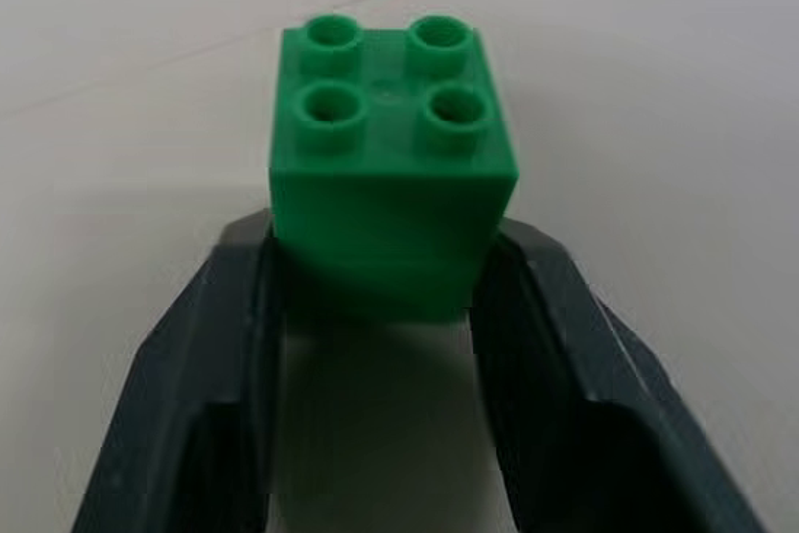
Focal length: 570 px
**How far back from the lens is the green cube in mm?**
roughly 69 mm

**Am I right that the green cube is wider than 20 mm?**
yes

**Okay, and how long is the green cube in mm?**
roughly 44 mm

